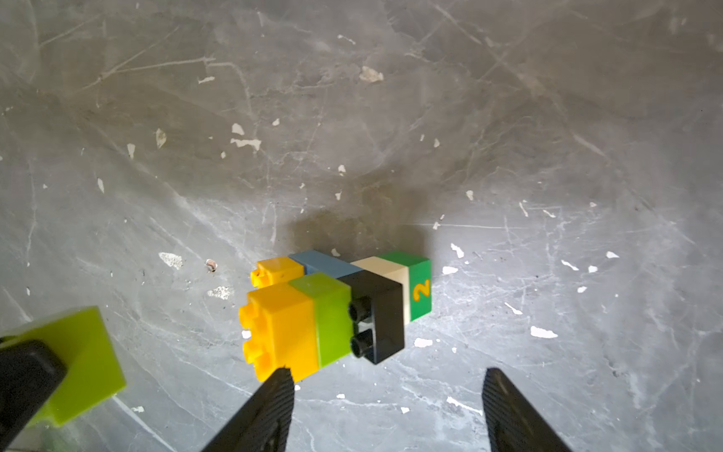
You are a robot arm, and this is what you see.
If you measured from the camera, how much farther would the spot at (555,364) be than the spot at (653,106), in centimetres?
Depth difference is 3.6 cm.
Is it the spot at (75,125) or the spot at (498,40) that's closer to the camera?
The spot at (498,40) is closer.
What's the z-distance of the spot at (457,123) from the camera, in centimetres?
That's 17.3 cm.
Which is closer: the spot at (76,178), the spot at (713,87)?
The spot at (713,87) sits closer.
